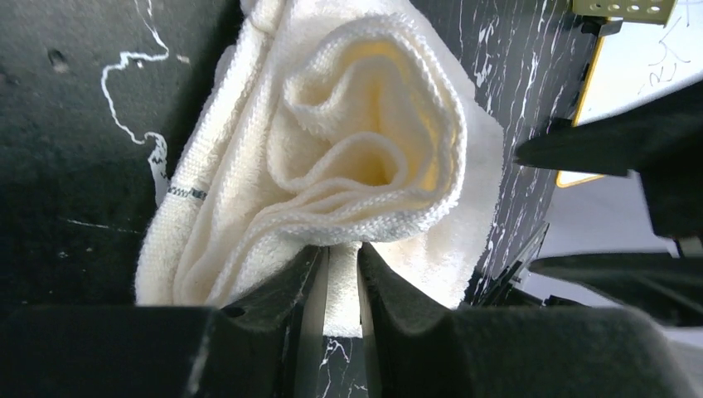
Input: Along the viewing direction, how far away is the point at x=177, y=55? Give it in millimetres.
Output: About 93 millimetres.
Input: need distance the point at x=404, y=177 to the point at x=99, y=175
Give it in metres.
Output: About 0.081 metres.
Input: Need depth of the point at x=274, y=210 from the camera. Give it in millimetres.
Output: About 111 millimetres.
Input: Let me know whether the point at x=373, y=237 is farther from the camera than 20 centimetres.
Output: No.
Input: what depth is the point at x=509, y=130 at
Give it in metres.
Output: About 0.345 metres.
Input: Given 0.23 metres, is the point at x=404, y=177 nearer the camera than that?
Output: Yes.
